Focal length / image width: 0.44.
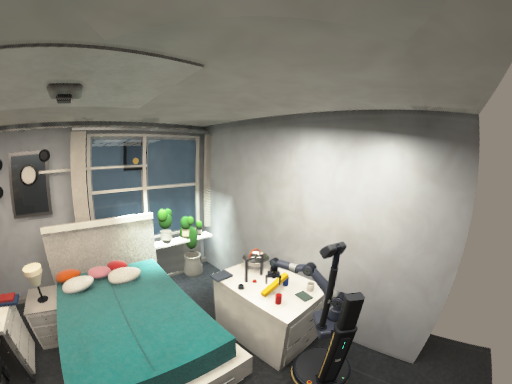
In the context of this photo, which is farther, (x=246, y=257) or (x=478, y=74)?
(x=246, y=257)

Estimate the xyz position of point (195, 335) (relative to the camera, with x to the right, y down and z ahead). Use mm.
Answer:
(-531, 1258, 1635)

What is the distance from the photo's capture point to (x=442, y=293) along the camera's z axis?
4.803 feet

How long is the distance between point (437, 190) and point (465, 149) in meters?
0.460

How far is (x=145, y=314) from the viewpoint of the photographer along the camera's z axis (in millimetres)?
1797

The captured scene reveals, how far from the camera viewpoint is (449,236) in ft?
4.759

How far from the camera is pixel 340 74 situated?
1168mm

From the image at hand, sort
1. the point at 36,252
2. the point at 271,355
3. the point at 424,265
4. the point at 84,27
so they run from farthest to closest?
the point at 36,252, the point at 271,355, the point at 424,265, the point at 84,27

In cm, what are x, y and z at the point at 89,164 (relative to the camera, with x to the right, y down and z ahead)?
(-243.1, -40.1, 262.3)

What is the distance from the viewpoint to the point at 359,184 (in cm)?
209.5

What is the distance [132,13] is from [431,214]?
2.437 meters

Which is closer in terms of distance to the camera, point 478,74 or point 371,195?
point 478,74

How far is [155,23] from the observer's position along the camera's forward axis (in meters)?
0.643

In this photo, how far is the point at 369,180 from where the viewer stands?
201.3 cm

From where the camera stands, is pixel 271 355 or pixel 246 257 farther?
pixel 246 257

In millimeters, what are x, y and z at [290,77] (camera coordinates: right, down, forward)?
(227, -753, 1328)

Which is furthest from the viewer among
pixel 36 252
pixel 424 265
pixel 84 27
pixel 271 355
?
pixel 36 252

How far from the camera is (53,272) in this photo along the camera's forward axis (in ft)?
6.539

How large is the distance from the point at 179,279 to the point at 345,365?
2980mm

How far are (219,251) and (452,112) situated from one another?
4.002m

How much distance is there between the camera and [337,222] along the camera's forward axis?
2308 millimetres

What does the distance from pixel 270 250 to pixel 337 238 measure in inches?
41.94

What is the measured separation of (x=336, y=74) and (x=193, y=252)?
3.700m
